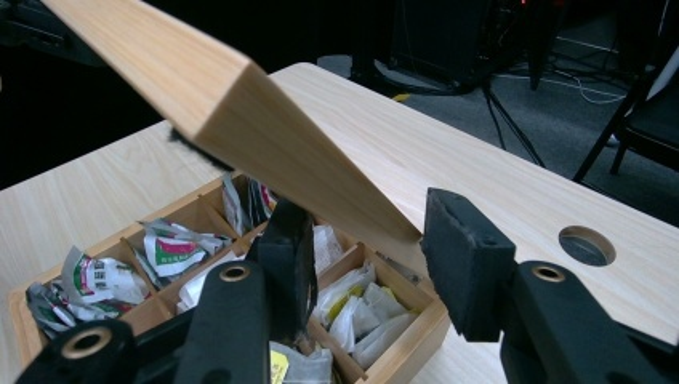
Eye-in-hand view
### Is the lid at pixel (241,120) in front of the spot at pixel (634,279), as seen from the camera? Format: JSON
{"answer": true}

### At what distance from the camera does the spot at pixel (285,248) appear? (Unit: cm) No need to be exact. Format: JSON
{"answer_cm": 7}

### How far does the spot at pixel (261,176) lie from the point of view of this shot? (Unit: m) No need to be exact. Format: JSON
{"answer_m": 0.06}

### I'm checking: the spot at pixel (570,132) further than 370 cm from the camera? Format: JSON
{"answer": false}

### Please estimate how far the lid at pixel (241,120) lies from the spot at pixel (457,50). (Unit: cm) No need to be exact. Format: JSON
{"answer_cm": 177}

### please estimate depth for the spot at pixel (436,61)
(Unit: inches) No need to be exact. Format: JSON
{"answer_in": 66}

